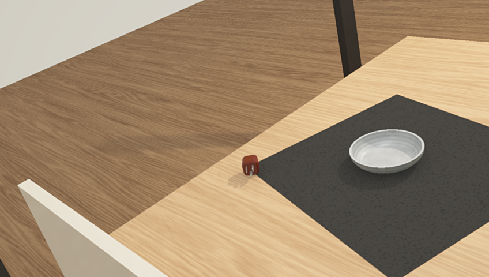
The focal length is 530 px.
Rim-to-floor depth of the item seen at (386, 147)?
roughly 24 mm
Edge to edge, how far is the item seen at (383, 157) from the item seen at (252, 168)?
roughly 177 mm
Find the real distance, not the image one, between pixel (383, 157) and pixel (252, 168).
roughly 245 mm
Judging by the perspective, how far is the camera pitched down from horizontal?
roughly 27°
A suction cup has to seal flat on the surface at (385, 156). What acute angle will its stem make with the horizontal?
roughly 90°
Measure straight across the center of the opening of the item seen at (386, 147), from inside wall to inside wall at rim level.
roughly 125 mm
